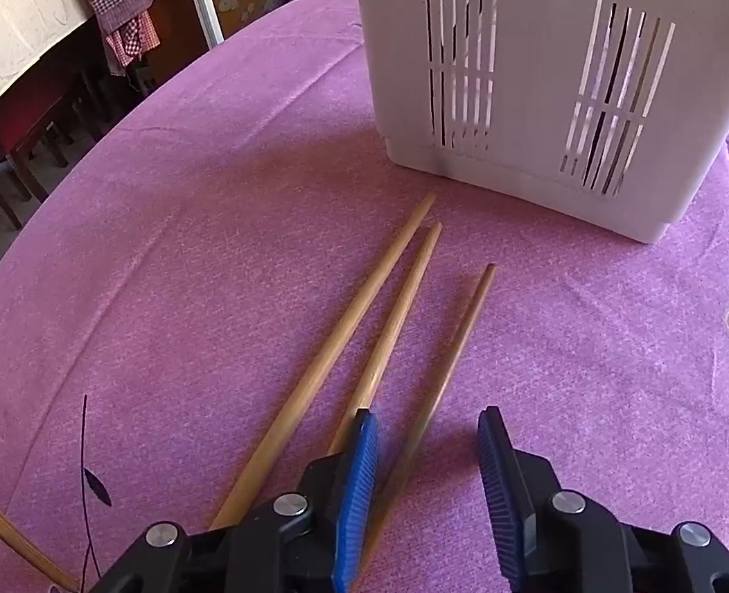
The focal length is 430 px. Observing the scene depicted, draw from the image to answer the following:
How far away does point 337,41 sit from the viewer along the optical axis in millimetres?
288

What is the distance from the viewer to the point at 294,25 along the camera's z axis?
1.072 ft

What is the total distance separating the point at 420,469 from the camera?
0.118 meters

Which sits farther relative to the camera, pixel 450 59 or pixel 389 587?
pixel 450 59

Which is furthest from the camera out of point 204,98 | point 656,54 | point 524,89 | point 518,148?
point 204,98

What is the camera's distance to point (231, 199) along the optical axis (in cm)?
19.7

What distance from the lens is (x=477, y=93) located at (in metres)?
0.136

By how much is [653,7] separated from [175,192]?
22.2cm

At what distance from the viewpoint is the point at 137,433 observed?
0.138 m

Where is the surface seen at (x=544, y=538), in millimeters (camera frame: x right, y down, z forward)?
(33, 45, 65)

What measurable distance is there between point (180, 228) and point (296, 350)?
0.095 meters

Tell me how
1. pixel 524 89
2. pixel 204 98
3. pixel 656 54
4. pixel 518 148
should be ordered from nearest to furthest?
pixel 656 54 → pixel 524 89 → pixel 518 148 → pixel 204 98

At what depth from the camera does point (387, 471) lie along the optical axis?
0.392ft

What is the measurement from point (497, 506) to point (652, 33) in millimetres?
132

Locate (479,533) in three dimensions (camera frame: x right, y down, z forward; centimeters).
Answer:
(3.1, 6.7, 10.5)

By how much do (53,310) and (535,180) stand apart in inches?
9.38

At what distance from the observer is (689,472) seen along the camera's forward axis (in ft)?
0.325

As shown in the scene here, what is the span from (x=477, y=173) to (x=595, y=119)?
0.059m

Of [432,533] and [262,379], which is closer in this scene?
[432,533]

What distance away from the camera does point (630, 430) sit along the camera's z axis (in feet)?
0.367

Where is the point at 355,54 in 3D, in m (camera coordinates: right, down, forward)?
(-0.011, -0.171, 0.268)

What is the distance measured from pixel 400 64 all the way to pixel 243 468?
15.0cm

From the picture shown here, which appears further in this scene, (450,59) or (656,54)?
(450,59)
